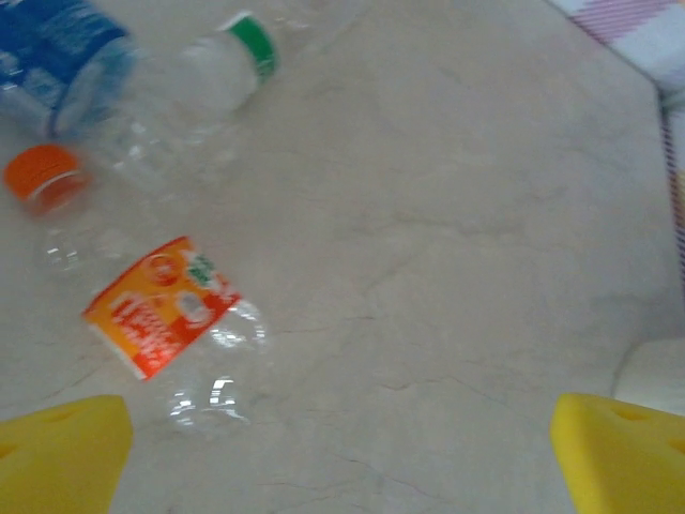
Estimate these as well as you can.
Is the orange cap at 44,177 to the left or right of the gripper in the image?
Left.

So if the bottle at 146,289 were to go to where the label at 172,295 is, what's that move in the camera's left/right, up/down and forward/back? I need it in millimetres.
Right: 10 millimeters, down: 2 millimeters and forward: 3 millimeters.

